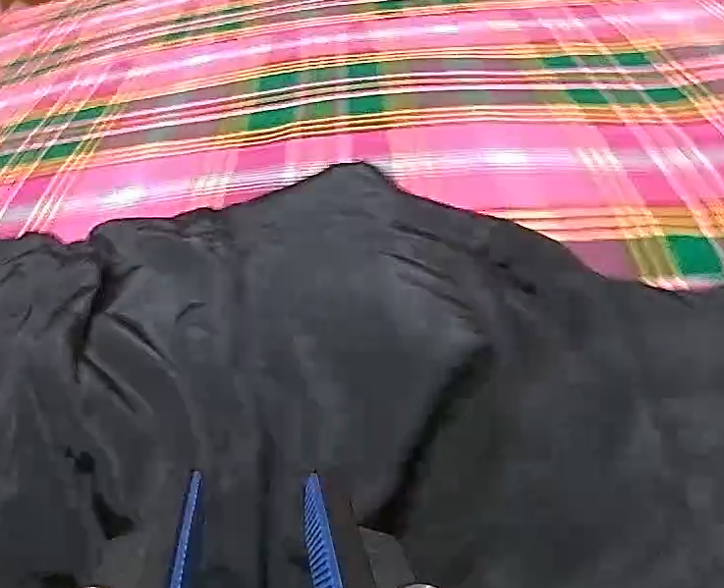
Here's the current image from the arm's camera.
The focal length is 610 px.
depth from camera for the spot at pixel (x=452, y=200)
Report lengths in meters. 0.37 m
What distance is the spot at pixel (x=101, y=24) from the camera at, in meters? 0.80 m
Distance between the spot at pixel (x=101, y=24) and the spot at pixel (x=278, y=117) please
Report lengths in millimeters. 526 mm
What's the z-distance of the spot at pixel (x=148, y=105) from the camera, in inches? 21 in
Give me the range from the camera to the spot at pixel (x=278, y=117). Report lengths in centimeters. 48 cm
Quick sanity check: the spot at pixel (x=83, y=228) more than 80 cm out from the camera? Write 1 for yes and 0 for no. 0
